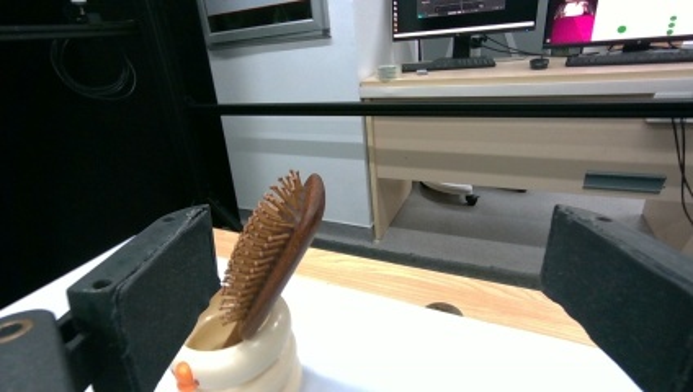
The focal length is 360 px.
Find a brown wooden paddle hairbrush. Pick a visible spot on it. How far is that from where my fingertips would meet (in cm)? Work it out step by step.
Where the fingertips would meet: at (373, 223), depth ~ 11.2 cm
Brown wooden paddle hairbrush: at (280, 229), depth ~ 22.5 cm
Ahead = object depth - fingertip depth = 22.5 - 11.2 = 11.3 cm
Right of the fingertips ~ -5.0 cm
Down from the fingertips ~ 1.2 cm
Distance = sqrt(ahead**2 + right**2 + down**2) = sqrt(11.3**2 + (-5.0)**2 + 1.2**2) = 12.4 cm
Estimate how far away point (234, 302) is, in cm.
25.1
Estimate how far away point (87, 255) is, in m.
1.390
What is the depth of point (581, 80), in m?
1.039
